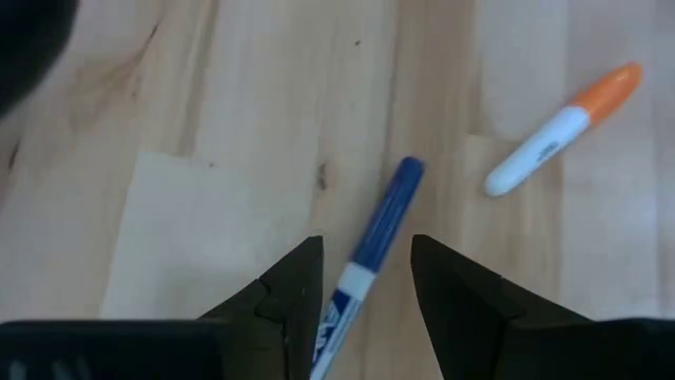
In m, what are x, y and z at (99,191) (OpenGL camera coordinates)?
(-0.089, 0.001, -0.126)

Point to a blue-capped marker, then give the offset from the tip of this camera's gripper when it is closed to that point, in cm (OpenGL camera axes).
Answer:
(382, 220), offset (0.5, 0.9, -1.5)

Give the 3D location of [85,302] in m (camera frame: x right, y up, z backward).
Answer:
(-0.090, -0.039, -0.120)

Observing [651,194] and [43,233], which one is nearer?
[43,233]

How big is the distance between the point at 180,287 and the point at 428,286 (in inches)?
3.47

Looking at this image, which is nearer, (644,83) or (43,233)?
(43,233)

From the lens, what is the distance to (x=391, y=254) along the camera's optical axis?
0.132 metres

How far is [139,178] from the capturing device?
0.128 meters

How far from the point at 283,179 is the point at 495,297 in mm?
88

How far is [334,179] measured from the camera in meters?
0.134

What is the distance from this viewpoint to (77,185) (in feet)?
0.413

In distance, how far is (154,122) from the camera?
0.131m

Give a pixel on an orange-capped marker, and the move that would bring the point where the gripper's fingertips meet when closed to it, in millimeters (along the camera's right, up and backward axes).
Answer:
[558,129], offset (77, 44, -25)

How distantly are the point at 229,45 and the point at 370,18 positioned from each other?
61 mm

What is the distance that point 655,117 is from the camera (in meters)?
0.150

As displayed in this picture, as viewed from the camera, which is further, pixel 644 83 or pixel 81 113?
pixel 644 83

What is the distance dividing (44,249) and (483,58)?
0.616ft

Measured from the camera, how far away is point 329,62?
141 mm

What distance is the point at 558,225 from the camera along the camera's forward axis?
13.9 centimetres
